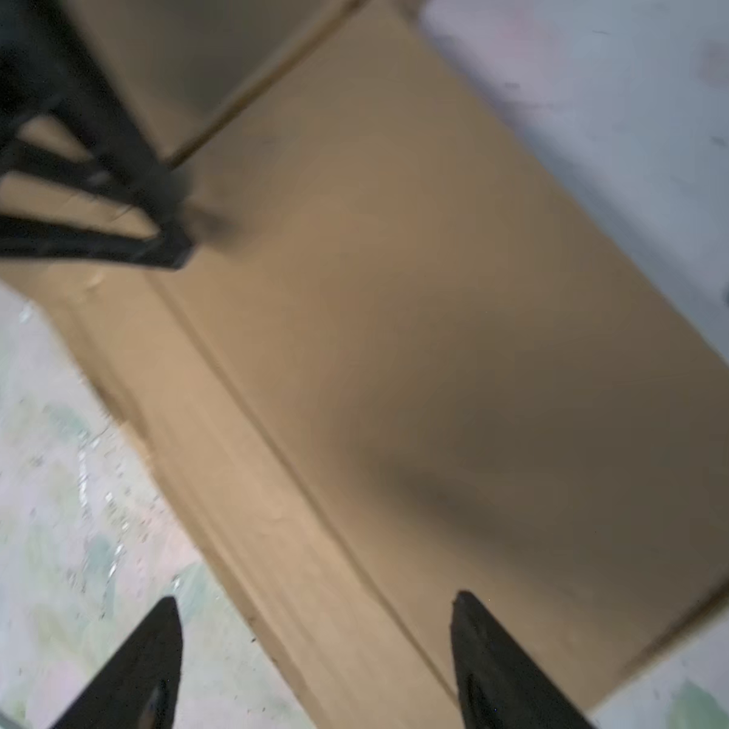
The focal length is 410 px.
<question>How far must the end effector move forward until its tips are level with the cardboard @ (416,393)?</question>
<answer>0.088 metres</answer>
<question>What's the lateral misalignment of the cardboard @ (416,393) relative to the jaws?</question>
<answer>right: 0.046 metres</answer>
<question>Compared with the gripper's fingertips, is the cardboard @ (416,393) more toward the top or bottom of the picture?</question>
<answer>top</answer>
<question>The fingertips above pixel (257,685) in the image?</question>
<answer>yes</answer>
